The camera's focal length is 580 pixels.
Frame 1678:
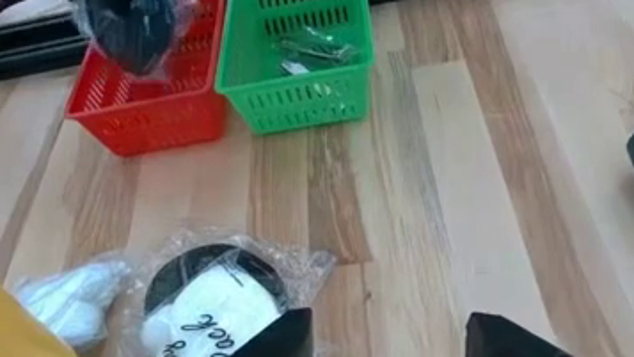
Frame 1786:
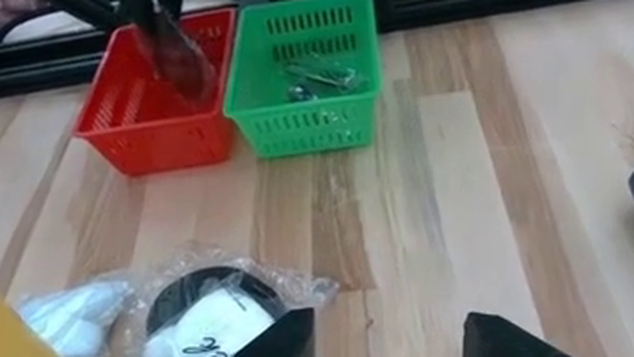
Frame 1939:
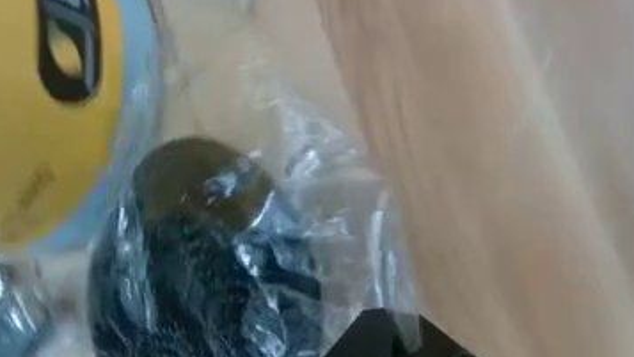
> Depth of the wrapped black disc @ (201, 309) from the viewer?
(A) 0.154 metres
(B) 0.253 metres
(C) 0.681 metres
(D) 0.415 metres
(A)
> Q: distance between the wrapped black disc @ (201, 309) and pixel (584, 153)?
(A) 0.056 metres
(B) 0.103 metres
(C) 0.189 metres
(B)
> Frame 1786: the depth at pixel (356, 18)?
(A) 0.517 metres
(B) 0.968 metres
(A)
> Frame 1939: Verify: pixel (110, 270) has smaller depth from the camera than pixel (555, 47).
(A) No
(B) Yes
(A)
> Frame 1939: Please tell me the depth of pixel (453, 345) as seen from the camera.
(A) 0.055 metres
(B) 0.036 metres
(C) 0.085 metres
(C)
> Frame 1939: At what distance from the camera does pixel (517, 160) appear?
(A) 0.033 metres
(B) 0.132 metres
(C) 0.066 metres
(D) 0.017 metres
(B)
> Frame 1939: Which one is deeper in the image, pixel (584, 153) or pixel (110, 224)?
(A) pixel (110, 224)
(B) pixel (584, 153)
(A)
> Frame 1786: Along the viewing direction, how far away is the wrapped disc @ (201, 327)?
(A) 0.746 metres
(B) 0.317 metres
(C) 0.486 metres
(B)
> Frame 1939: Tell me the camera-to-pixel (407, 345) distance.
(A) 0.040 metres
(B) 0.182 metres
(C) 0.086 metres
(C)
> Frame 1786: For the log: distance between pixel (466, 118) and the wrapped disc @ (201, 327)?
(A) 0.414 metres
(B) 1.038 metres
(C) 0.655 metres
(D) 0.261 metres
(D)
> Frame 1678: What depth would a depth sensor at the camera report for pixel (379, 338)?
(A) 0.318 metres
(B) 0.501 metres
(A)
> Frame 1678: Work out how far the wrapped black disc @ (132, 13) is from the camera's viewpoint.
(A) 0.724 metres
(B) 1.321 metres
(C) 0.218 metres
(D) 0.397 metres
(D)
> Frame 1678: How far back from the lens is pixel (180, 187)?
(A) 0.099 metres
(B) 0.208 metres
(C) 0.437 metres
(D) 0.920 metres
(C)
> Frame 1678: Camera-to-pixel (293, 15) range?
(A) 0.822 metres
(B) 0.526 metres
(B)
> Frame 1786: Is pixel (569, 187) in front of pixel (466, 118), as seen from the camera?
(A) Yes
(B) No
(A)
